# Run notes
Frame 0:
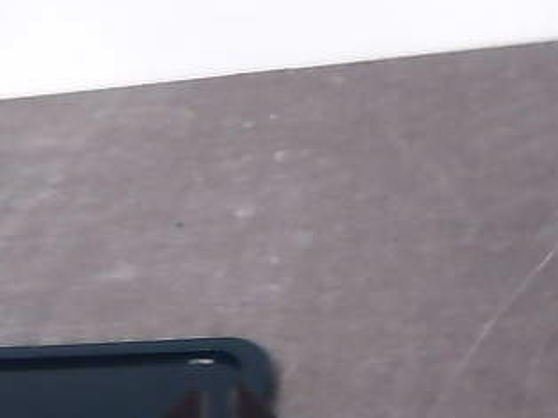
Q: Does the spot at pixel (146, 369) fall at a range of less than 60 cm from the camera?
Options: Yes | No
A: Yes
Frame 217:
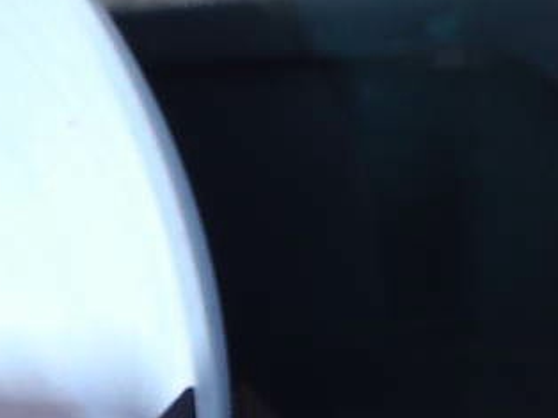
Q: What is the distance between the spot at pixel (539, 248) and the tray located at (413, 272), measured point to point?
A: 1.8 cm
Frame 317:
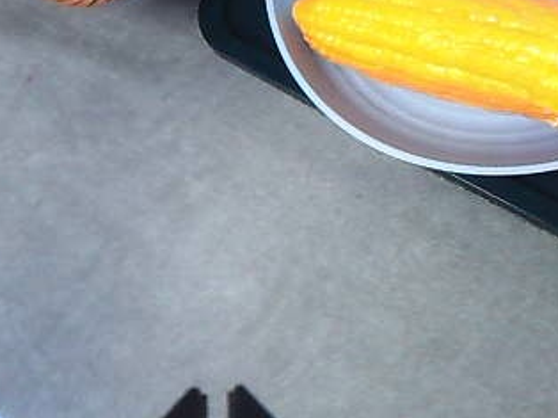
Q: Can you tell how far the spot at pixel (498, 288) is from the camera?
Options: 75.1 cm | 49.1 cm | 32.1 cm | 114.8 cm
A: 32.1 cm
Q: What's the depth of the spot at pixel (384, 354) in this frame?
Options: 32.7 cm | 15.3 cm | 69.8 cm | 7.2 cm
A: 32.7 cm
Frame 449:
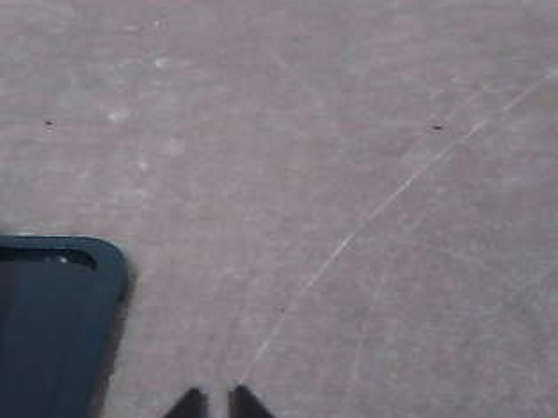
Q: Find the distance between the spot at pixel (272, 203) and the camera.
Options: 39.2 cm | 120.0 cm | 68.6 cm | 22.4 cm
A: 39.2 cm
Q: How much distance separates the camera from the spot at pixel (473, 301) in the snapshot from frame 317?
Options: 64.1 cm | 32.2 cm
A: 32.2 cm
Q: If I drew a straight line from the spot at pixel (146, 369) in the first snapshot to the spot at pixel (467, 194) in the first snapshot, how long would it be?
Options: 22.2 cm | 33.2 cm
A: 22.2 cm
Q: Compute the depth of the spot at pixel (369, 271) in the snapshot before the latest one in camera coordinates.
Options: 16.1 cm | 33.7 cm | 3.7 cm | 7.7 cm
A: 33.7 cm
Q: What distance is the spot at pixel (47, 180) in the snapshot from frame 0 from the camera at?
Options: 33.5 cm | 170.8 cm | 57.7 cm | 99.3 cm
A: 57.7 cm
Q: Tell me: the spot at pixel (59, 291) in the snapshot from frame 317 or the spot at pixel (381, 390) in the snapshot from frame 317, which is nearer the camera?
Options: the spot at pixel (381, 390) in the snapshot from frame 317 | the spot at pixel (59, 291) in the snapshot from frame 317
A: the spot at pixel (381, 390) in the snapshot from frame 317
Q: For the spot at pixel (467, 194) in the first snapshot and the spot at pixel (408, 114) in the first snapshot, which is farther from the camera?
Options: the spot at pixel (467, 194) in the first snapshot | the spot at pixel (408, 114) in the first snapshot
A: the spot at pixel (408, 114) in the first snapshot
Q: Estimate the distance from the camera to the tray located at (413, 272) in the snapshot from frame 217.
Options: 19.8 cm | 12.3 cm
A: 12.3 cm
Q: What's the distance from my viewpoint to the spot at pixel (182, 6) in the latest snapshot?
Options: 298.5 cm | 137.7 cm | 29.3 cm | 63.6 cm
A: 63.6 cm
